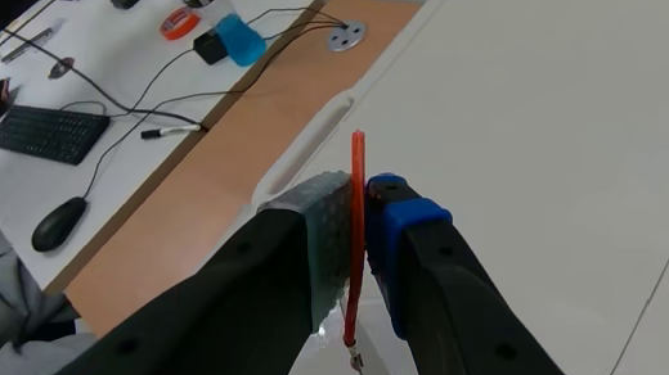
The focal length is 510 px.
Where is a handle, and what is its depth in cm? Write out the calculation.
Pixel: (333, 112)
Edges: (255, 206), (348, 92)
Size in the image = √((348 - 255)² + (206 - 92)²) = 147 px
Actual size ≈ 12.0 cm
Distance from the camera = focal length × actual size / size in the image = 510 × 12.0 / 147 = 41.6 cm
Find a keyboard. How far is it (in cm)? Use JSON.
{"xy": [43, 132], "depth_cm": 101.5}
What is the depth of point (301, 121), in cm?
77.2
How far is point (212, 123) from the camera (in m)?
0.865
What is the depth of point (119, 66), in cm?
109.8
